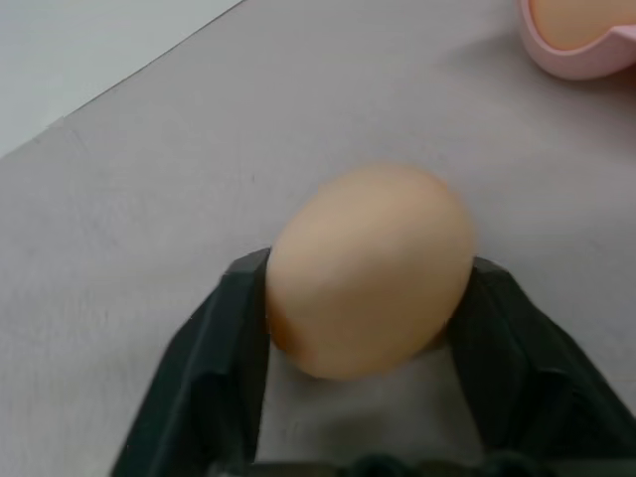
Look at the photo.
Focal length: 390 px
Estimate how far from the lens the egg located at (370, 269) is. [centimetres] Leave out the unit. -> 7.3
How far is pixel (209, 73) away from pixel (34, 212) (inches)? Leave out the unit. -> 3.2
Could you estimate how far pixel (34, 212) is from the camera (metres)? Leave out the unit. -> 0.130
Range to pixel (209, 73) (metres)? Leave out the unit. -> 0.152
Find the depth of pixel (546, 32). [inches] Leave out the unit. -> 4.2
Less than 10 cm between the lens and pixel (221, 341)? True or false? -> True
